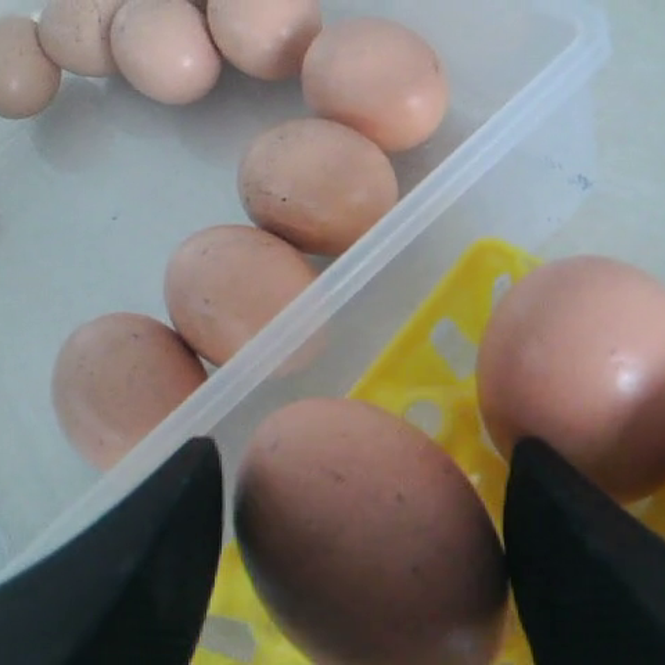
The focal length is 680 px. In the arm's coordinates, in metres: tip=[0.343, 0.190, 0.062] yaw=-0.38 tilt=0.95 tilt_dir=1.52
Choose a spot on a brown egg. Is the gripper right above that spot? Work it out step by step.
Brown egg: pixel (366, 534)
Where the gripper would land: (367, 485)
Offset right in the picture ≈ 0.008 m
Offset up in the picture ≈ -0.012 m
Picture right, in the arm's axes = (cos(yaw), sin(yaw)) = (cos(-0.38), sin(-0.38)) = (0.929, -0.371)
Picture up, in the arm's axes = (-sin(yaw), cos(yaw)) = (0.371, 0.929)
Move = offset right × picture right + offset up × picture up = 0.008 × (0.929, -0.371) + (-0.012) × (0.371, 0.929) = (0.003, -0.014) m
Target = tip + move = (0.343, 0.190) + (0.003, -0.014) = (0.346, 0.176) m
Distance to move = √(0.003² + (-0.014)²) = 0.014 m
Lined up (within 0.02 m)? 0.014 < 0.02, so yes
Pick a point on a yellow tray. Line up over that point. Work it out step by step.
Yellow tray: pixel (442, 347)
Where the gripper would land: (367, 485)
Offset right in the picture ≈ 0.003 m
Offset up in the picture ≈ 0.045 m
Picture right, in the arm's axes = (cos(yaw), sin(yaw)) = (cos(-0.38), sin(-0.38)) = (0.929, -0.371)
Picture up, in the arm's axes = (-sin(yaw), cos(yaw)) = (0.371, 0.929)
Move = offset right × picture right + offset up × picture up = 0.003 × (0.929, -0.371) + 0.045 × (0.371, 0.929) = (0.019, 0.041) m
Target = tip + move = (0.343, 0.190) + (0.019, 0.041) = (0.362, 0.231) m
Distance to move = √(0.019² + 0.041²) = 0.045 m
Already lined up (within 0.02 m)? 0.045 ≥ 0.02, so no
